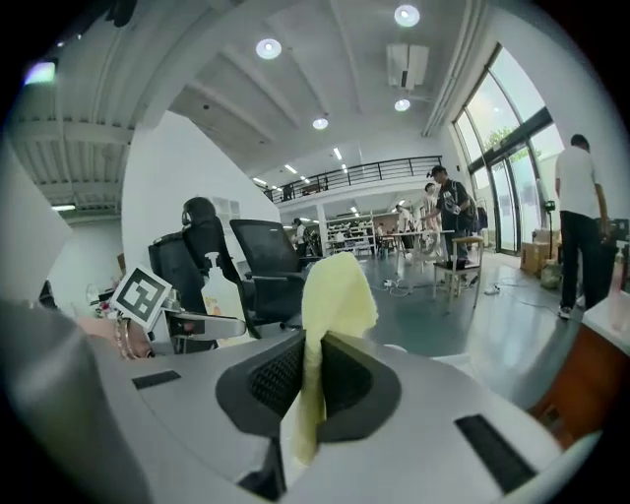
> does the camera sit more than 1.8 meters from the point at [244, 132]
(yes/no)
yes
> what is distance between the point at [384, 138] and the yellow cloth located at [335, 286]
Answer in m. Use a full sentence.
As the crow flies, the point at [384, 138] to the yellow cloth located at [335, 286] is 6.648 meters.
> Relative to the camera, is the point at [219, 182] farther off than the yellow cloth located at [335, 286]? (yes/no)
yes
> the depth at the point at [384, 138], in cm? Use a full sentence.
From the lens, the point at [384, 138] is about 435.3 centimeters away.
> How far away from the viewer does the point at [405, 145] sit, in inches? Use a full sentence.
The point at [405, 145] lies at roughly 166.3 inches from the camera.
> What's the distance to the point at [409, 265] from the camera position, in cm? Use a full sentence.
Looking through the camera, the point at [409, 265] is about 294.9 centimeters away.
